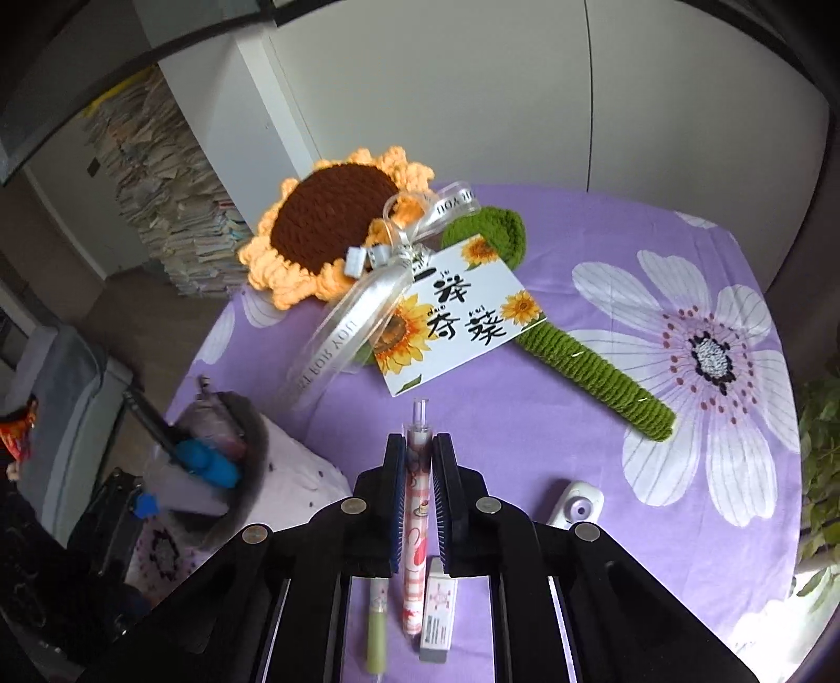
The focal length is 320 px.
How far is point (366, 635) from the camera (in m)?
0.134
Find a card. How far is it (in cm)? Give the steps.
Location: (465, 304)
Edges: (374, 344), (515, 276)
Apparent span = sqrt((515 - 374)^2 + (344 - 276)^2) = 157 px
True span: about 10.4 cm
Depth = focal length * true span / apparent span = 320 * 10.4 / 157 = 21.2 cm
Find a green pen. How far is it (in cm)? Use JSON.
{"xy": [377, 617], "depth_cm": 13.5}
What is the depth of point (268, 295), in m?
0.313
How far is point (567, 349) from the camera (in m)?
0.182
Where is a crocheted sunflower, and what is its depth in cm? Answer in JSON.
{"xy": [328, 211], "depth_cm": 24.2}
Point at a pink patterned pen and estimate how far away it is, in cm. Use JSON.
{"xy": [418, 432], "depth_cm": 11.8}
